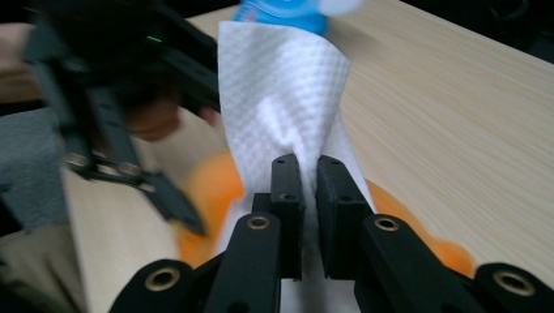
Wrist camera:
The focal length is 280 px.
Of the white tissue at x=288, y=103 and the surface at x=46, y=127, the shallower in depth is the white tissue at x=288, y=103.
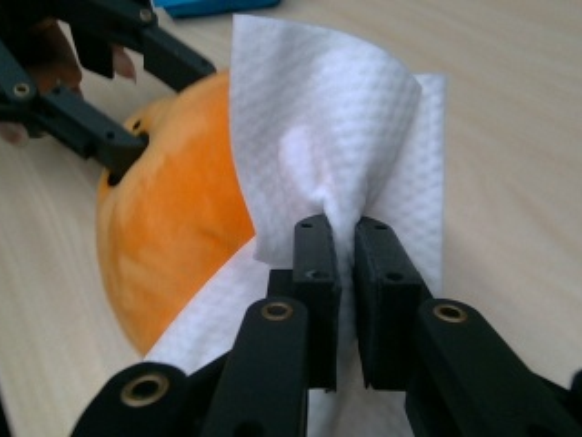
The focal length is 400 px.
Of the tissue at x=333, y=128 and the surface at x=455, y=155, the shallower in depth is the tissue at x=333, y=128.
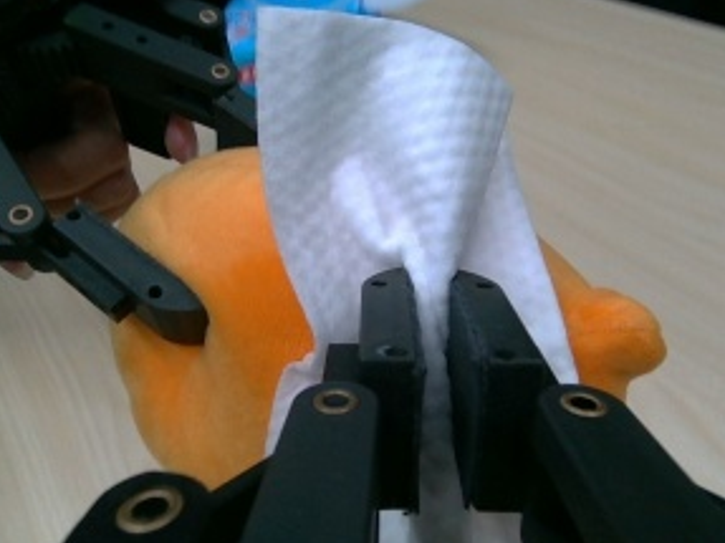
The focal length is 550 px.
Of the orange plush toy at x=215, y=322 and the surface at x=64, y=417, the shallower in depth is the orange plush toy at x=215, y=322.
